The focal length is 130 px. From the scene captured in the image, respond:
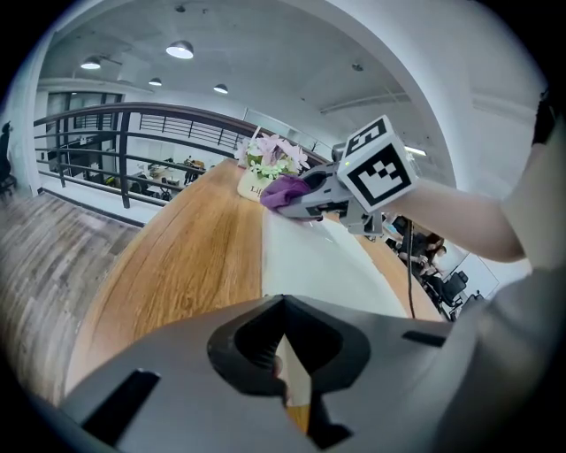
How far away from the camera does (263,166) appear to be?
0.294m

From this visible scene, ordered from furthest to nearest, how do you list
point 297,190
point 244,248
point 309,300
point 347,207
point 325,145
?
1. point 325,145
2. point 244,248
3. point 297,190
4. point 347,207
5. point 309,300

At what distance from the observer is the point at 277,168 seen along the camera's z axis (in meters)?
0.302

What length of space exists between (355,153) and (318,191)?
7.4 centimetres

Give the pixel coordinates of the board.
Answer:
(309, 264)

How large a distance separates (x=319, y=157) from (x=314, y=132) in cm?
514.1

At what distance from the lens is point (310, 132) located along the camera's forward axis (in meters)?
4.646

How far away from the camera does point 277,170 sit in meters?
0.304

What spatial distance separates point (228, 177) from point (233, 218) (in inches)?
10.32

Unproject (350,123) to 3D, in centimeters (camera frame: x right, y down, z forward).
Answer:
(270.3, -411.1, 411.1)

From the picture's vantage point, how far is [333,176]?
0.584 feet

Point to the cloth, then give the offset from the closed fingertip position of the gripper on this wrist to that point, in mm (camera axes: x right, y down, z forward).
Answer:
(281,191), offset (-8, -109, 91)

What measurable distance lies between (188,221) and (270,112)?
5.781m

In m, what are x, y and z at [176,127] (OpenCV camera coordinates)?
(-3.664, -3.474, 3.240)

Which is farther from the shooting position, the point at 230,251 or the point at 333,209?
the point at 230,251

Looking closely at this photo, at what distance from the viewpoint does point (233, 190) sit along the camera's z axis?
0.387 metres

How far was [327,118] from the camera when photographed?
4301mm

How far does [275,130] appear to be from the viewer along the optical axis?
470.6cm

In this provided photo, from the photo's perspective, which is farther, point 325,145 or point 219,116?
point 325,145
